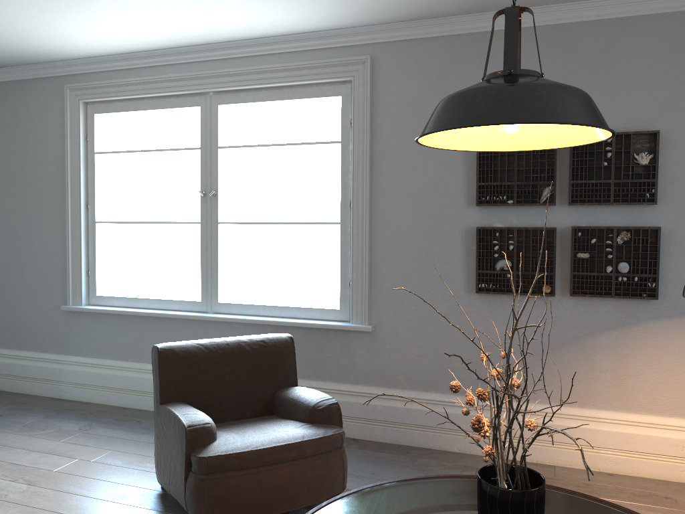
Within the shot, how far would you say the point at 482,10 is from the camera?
356 centimetres

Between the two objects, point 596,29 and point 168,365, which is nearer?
point 168,365

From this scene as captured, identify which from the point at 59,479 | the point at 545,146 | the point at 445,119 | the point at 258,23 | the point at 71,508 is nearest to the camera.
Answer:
the point at 445,119

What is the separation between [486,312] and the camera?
3738 mm

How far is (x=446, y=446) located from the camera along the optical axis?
3814mm

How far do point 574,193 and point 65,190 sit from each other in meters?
3.84

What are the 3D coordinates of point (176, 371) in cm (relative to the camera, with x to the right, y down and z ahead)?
(-88, 63, 313)

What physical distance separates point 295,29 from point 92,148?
2016mm

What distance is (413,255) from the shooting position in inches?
153

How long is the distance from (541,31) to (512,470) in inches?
110

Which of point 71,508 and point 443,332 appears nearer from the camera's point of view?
point 71,508

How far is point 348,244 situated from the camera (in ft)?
13.4

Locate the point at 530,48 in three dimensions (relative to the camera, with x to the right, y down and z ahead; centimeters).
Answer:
(114, -124, 359)

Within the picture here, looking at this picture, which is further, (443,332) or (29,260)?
(29,260)

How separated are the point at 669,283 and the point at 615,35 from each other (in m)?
1.46

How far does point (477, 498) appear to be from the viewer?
5.31 feet

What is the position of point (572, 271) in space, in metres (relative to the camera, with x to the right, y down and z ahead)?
(1.36, 0.11, 3.49)

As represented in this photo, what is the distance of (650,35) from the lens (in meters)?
3.37

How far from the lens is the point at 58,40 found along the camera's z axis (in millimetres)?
4201

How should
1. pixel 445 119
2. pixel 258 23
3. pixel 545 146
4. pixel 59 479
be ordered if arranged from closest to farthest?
pixel 445 119, pixel 545 146, pixel 59 479, pixel 258 23

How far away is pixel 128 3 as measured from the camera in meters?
3.50

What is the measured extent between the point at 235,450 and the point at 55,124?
351 cm

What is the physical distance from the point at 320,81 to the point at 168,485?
268 centimetres
